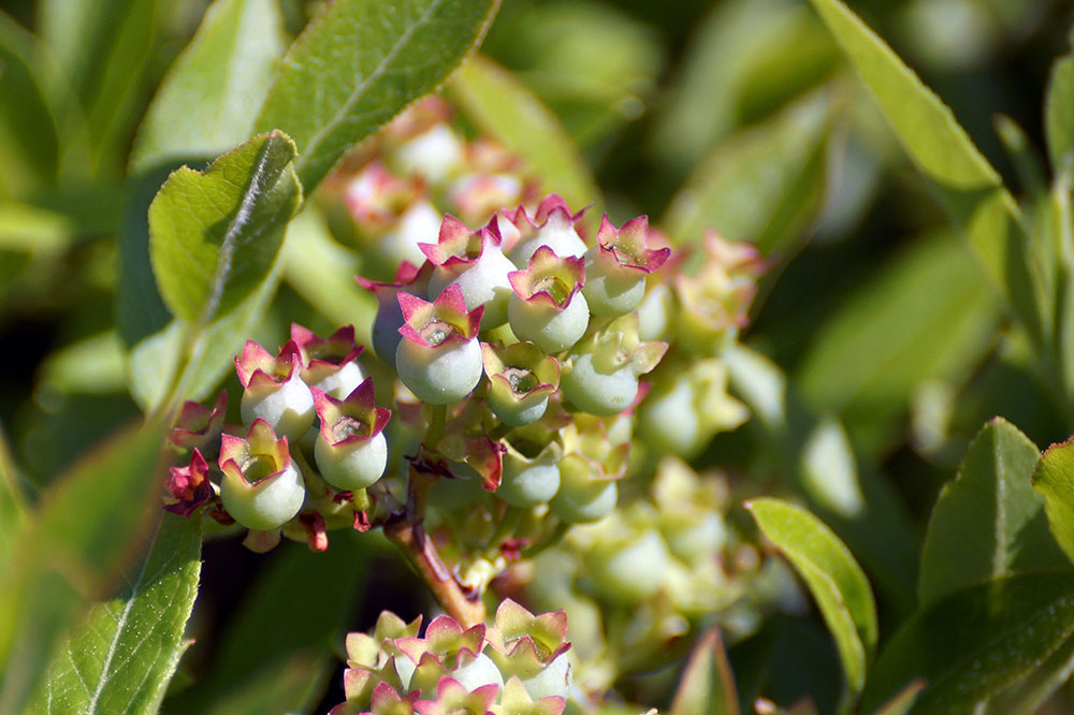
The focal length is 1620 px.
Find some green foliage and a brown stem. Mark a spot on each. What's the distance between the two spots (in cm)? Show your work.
Green foliage: pixel (825, 582), depth ≈ 14.9 cm
Brown stem: pixel (429, 555), depth ≈ 14.1 cm
Gap in the image plane ≈ 3.6 cm
Depth gap = 14.9 − 14.1 = 0.8 cm
Total distance = √(gap in the image plane² + depth gap²) = √(3.6² + 0.8²) = 3.7 cm
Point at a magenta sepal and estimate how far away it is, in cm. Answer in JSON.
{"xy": [438, 318], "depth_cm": 13.4}
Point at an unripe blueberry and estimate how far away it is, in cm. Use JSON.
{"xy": [439, 347], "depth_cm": 13.1}
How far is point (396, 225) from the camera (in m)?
0.182
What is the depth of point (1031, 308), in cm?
17.2
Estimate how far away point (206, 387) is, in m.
0.168
